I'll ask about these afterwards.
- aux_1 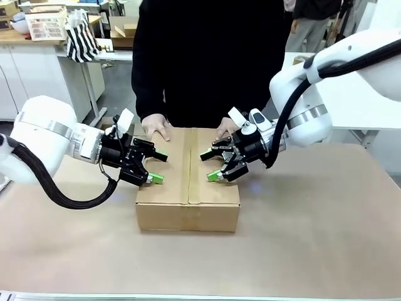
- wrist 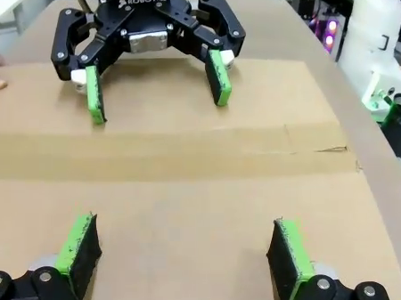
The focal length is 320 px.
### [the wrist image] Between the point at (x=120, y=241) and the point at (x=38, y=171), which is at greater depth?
the point at (x=38, y=171)

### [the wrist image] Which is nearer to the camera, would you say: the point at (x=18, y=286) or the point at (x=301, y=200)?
the point at (x=18, y=286)

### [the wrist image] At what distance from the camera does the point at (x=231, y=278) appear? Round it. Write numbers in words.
fourteen centimetres

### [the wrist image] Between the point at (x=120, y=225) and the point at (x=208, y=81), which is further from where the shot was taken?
the point at (x=208, y=81)

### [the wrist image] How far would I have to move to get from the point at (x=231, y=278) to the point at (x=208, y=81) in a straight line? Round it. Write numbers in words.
fifteen centimetres

